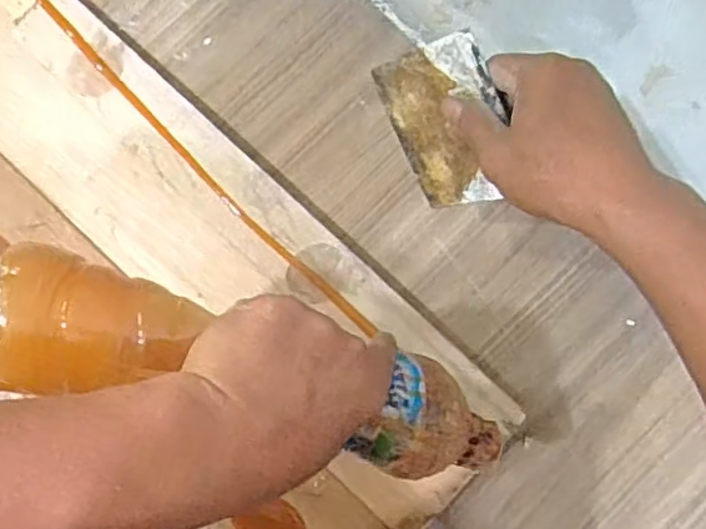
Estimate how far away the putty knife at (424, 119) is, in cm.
46.6
